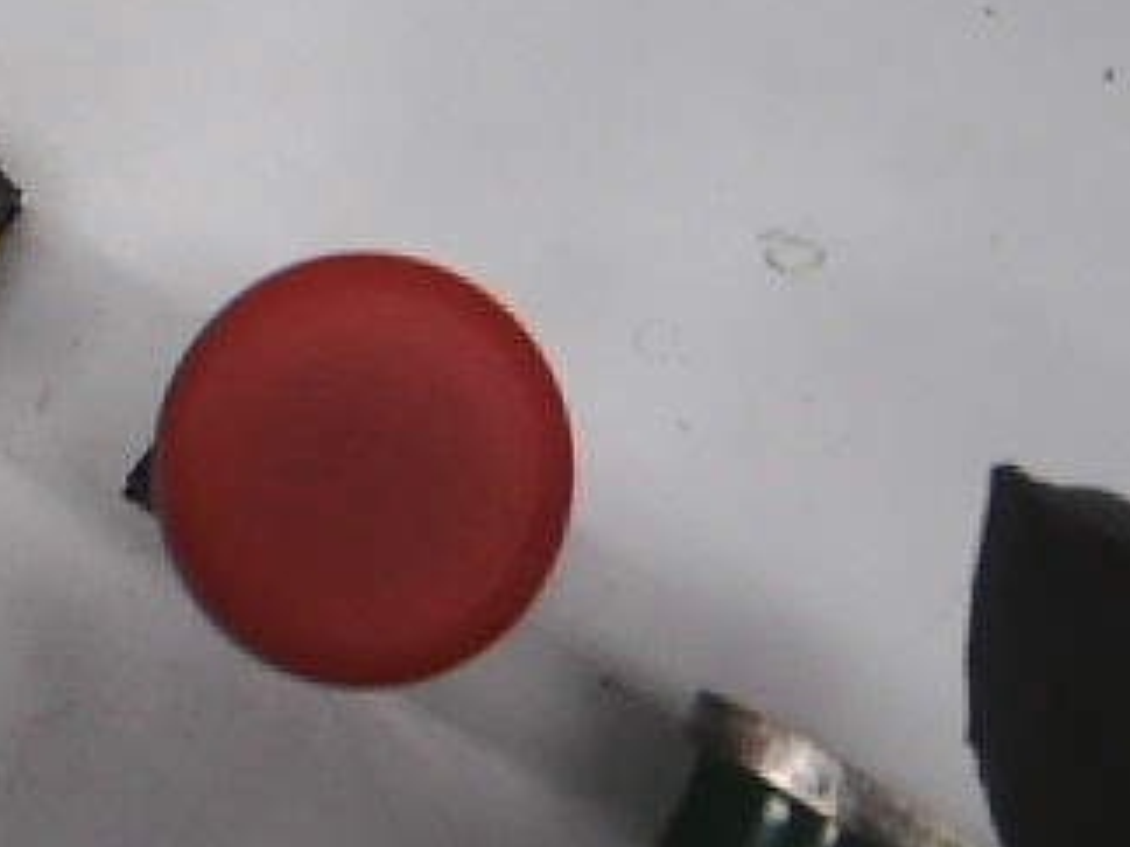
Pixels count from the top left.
required jaw opening for the red button (mm) = 38
the red button depth estimate (mm) = 154
